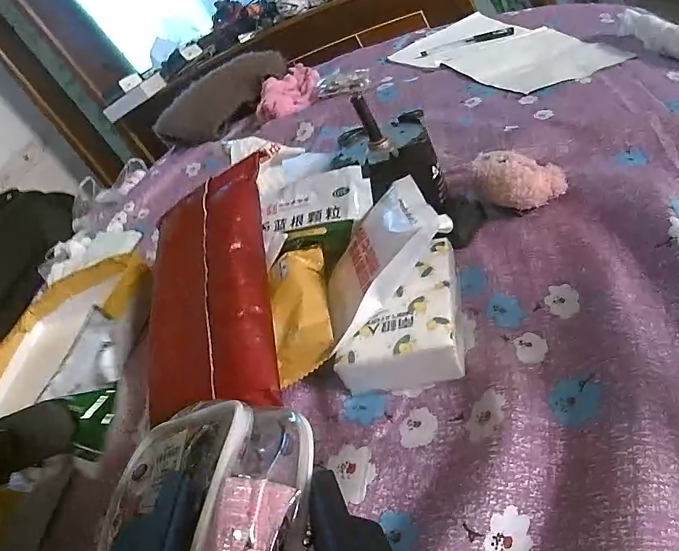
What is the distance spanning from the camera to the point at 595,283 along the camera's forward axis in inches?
7.17

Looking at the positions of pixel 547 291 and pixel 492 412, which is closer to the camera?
pixel 492 412

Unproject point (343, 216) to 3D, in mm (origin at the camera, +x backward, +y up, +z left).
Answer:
(-231, 31, -3)

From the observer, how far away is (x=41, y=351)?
1.200 ft

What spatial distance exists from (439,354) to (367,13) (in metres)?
1.180

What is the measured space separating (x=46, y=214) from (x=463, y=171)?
1.492m

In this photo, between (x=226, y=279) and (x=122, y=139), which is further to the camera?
(x=122, y=139)

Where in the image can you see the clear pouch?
[215,494]

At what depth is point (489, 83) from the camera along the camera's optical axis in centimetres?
41.0

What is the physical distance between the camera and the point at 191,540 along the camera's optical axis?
83 mm

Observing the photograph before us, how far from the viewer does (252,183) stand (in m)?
0.243

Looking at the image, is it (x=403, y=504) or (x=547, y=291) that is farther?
(x=547, y=291)

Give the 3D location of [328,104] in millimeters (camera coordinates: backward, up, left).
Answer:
(-526, 212, 6)

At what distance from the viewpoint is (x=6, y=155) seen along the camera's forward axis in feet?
4.591

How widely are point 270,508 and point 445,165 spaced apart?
27.2 cm

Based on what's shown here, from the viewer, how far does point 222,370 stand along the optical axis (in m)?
0.187

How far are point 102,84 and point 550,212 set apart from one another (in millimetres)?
1601

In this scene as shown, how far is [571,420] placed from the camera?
0.140 metres
